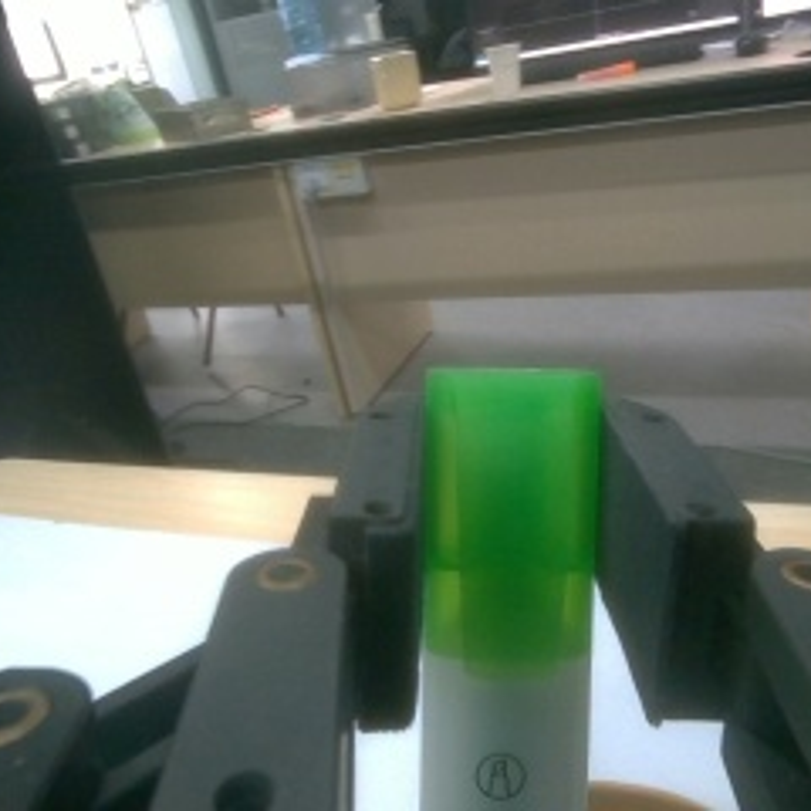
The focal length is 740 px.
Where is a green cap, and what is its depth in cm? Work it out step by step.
Position in the image: (511, 420)
Edge pixels: (511, 373), (511, 670)
Size in pixels = 670 - 373 = 297 px
Physical size ≈ 3.8 cm
Distance = focal length · physical size / size in pixels = 740 · 3.8 / 297 = 9.5 cm
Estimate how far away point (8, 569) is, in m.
0.481
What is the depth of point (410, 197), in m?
1.569
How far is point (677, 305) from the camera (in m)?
2.201
